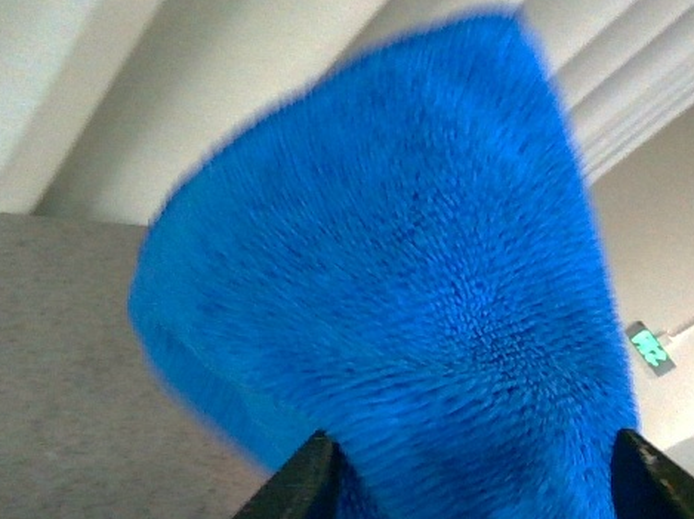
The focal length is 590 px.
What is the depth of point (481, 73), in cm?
12.5
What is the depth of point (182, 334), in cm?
12.1
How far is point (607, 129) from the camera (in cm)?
93.5
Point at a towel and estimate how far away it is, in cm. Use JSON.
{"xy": [375, 272], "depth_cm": 11.3}
